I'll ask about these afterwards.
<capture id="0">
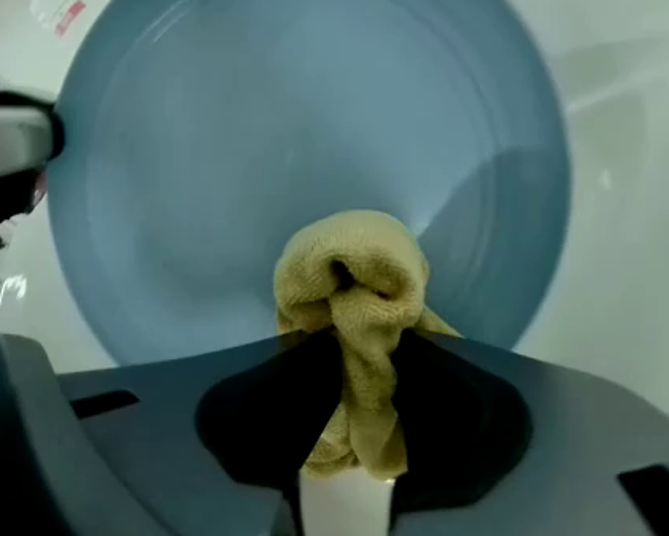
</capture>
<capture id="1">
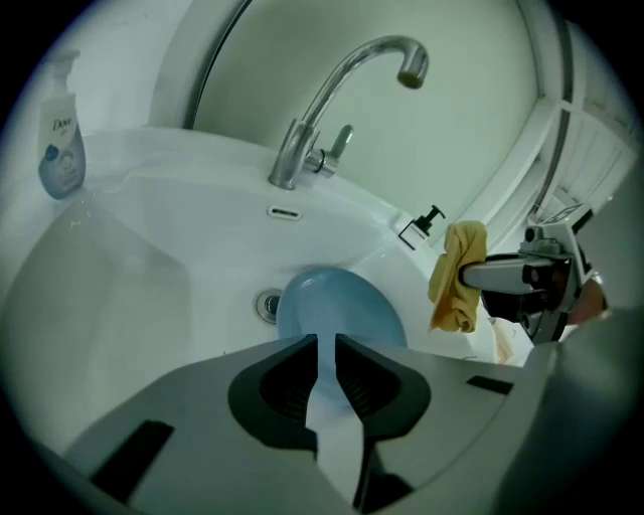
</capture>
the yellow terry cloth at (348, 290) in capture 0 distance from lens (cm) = 10
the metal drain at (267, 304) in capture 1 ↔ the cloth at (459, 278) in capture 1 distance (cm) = 27
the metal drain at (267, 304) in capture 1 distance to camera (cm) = 23
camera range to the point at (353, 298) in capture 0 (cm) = 9
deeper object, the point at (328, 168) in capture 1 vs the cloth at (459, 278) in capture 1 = point at (328, 168) in capture 1
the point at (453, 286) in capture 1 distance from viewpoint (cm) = 14
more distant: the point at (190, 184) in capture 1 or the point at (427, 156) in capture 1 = point at (427, 156) in capture 1
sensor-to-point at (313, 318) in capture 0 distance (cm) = 10
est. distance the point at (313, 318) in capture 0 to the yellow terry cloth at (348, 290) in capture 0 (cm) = 2
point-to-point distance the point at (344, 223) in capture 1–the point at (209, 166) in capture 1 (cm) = 25
